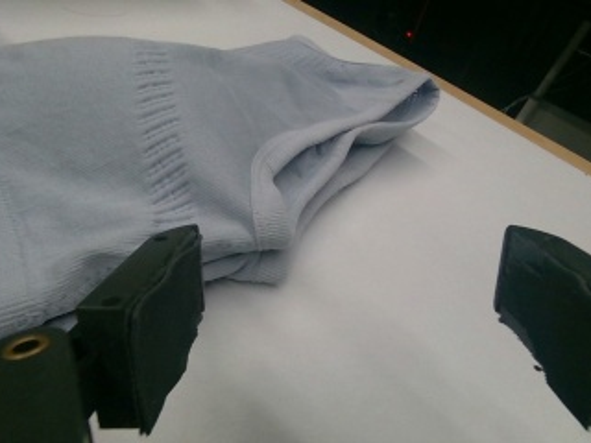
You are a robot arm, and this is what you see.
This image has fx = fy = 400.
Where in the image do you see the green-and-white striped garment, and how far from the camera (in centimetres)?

I'd need a view that shows the green-and-white striped garment, and this one doesn't.

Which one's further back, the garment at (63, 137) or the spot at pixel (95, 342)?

Of the garment at (63, 137) and the spot at pixel (95, 342), the one with the larger depth is the garment at (63, 137).

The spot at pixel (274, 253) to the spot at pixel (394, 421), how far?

The spot at pixel (394, 421) lies at a distance from the spot at pixel (274, 253) of about 7.6 cm.

